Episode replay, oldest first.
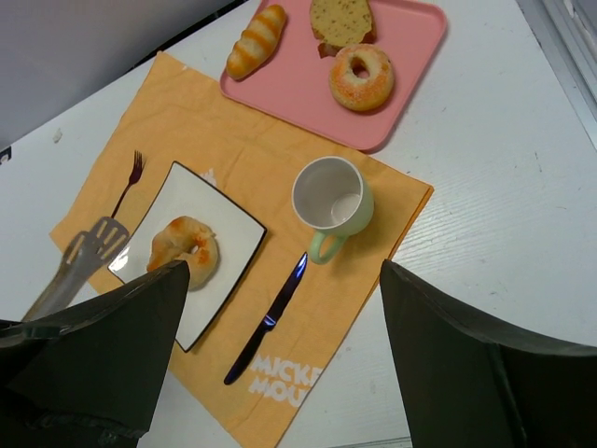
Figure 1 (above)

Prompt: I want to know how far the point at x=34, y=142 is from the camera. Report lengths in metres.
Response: ~0.796 m.

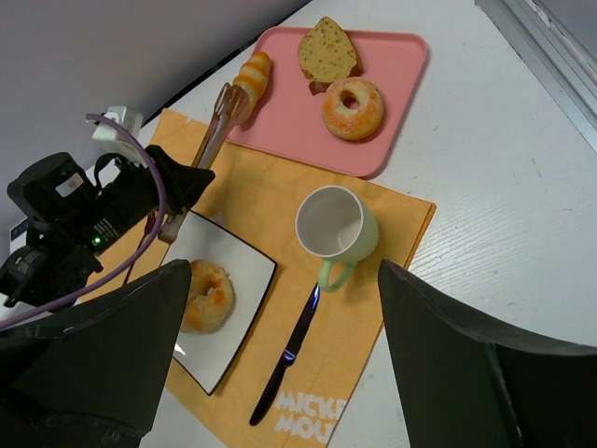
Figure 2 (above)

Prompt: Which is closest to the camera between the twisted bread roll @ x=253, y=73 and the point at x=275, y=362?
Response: The point at x=275, y=362.

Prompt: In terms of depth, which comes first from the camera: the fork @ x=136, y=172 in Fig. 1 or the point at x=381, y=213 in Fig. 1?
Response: The point at x=381, y=213 in Fig. 1.

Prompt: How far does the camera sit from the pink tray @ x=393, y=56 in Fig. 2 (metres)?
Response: ~0.524 m.

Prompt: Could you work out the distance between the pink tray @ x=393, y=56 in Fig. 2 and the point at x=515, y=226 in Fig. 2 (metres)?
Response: ~0.293 m.

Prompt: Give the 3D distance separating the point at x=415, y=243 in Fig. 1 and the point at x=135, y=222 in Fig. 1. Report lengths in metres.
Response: ~0.463 m.

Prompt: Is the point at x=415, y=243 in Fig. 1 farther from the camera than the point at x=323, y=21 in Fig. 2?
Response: No.

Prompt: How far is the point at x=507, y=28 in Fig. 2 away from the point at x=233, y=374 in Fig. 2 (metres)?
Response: ~0.598 m.

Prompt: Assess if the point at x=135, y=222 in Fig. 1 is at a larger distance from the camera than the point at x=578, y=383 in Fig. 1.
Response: Yes.

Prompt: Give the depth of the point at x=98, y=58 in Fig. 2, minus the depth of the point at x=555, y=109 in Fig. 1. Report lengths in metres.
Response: 0.207 m.

